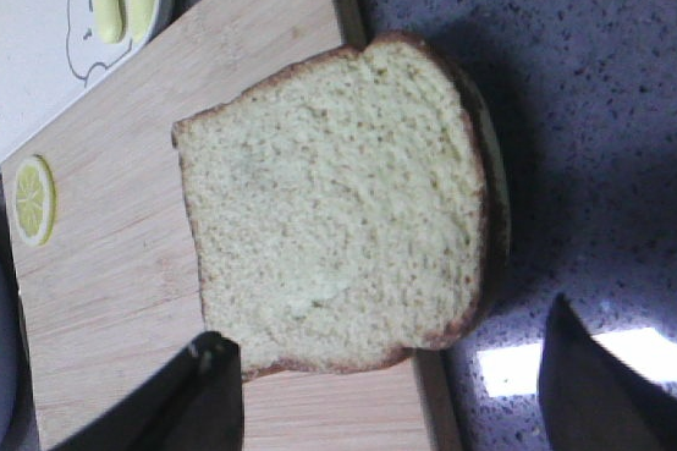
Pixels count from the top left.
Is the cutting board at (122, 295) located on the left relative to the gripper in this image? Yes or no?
Yes.
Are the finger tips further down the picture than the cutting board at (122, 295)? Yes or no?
Yes.
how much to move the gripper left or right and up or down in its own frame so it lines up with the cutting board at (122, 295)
14.3 centimeters to the left / 9.2 centimeters down.
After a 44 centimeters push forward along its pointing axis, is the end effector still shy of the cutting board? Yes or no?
No.
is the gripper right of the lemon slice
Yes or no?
Yes.
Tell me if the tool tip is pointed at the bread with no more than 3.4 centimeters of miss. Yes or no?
Yes.
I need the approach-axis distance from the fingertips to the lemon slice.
Approximately 26.8 centimeters.
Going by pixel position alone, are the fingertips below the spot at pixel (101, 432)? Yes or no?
No.
